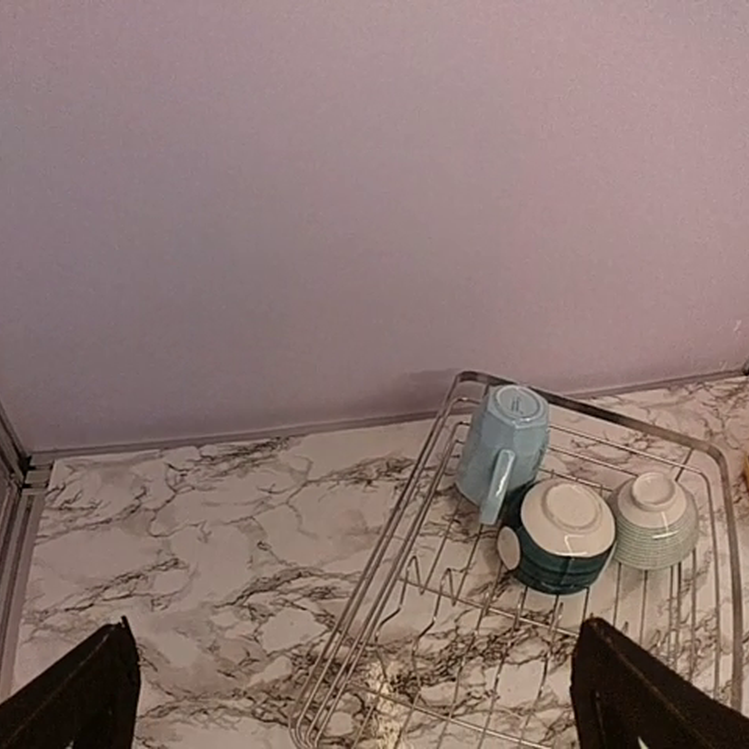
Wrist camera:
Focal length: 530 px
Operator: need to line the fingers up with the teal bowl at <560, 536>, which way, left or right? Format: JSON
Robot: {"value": "right"}
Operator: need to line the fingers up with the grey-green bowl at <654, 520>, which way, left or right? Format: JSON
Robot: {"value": "right"}
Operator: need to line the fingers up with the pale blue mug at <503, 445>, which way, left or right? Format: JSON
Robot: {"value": "right"}
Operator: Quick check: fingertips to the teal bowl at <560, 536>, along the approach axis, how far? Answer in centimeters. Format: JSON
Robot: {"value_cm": 25.9}
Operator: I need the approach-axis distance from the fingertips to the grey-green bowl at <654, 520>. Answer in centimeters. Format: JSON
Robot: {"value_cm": 27.4}
